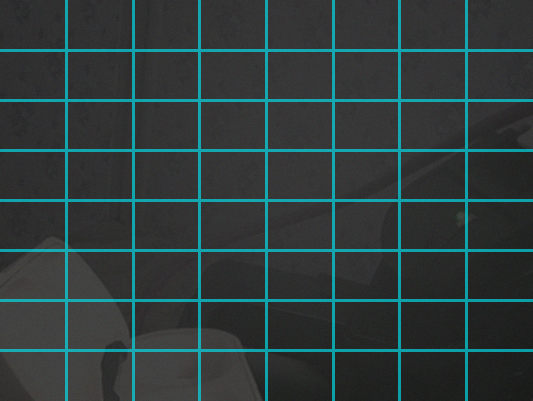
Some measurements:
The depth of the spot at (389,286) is 282 mm.
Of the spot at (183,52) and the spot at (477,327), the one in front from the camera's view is the spot at (477,327).
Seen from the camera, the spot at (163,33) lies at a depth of 878 mm.
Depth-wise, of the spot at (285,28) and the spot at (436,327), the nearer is the spot at (436,327).
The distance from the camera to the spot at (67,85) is 797 mm.
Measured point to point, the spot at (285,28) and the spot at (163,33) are 178 mm apart.
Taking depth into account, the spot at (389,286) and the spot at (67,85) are 628 mm apart.
